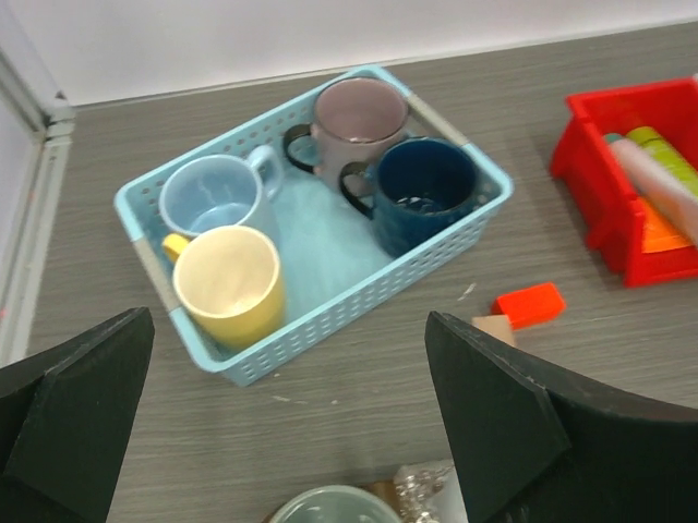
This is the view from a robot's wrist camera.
Does the orange block at 531,305 surpass 7 centimetres in width? Write 1 for yes and 0 for no. Answer: 0
Measure the orange block at 531,305 for me, longest side. Measure in cm. Round it. Answer: 5
dist the orange block at 531,305 to the cream-yellow mug at 229,286? Measure in cm. Round it. Answer: 25
What's the camera depth reading for the light blue basket? Measure in cm. Round it. Answer: 37
